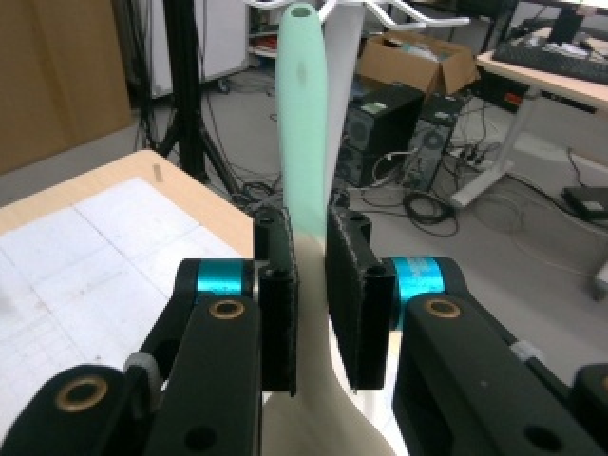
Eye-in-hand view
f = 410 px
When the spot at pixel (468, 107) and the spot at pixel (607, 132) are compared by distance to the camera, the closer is the spot at pixel (607, 132).
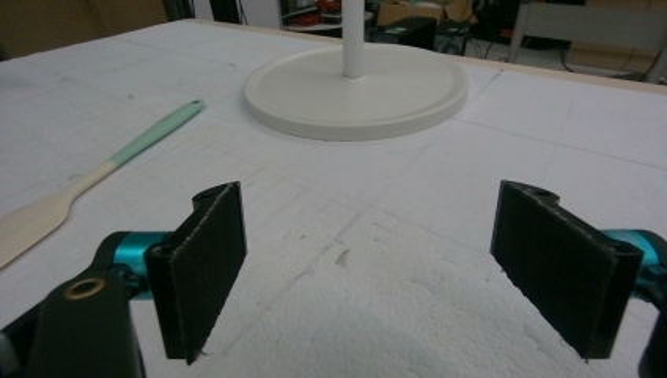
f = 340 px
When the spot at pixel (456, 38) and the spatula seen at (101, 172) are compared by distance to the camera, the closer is the spatula seen at (101, 172).
